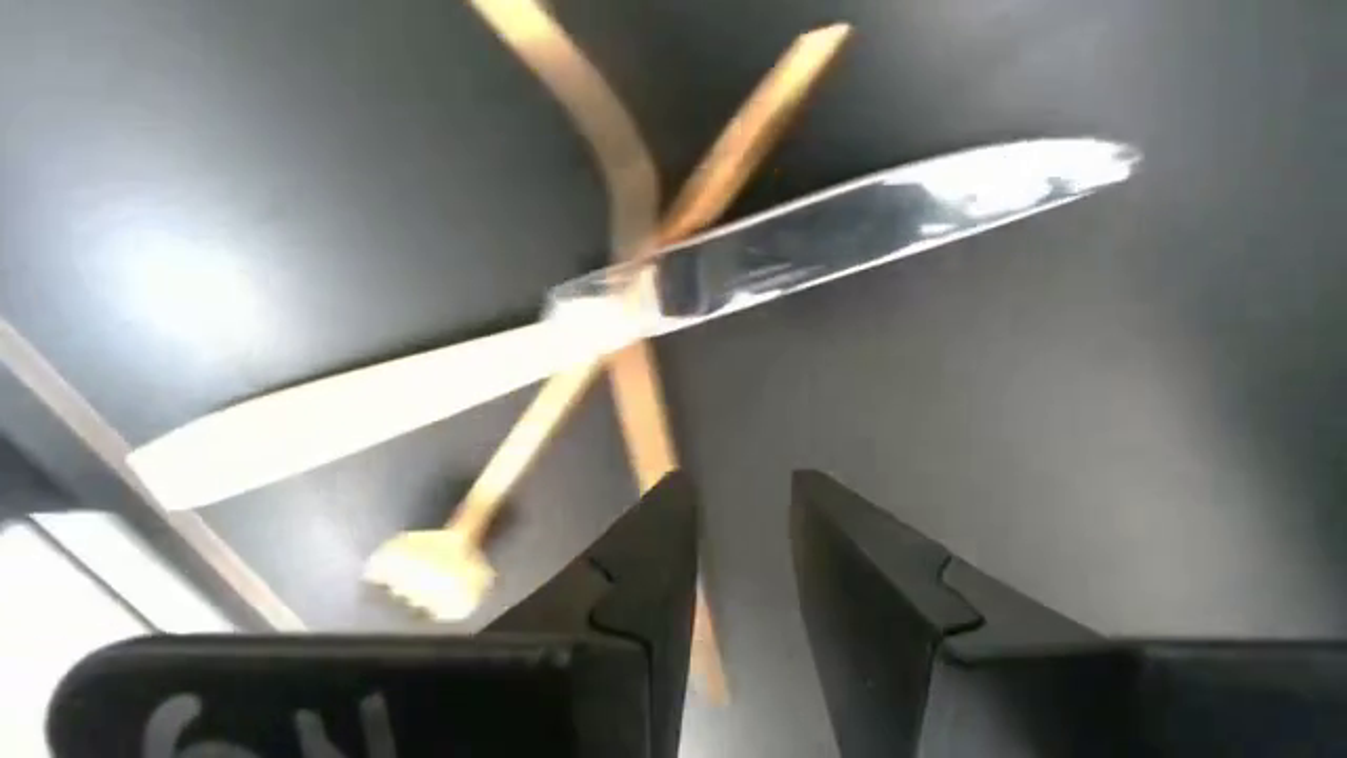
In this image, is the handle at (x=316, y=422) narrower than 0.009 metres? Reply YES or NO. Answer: NO
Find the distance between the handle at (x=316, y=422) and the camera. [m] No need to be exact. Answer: 0.17 metres
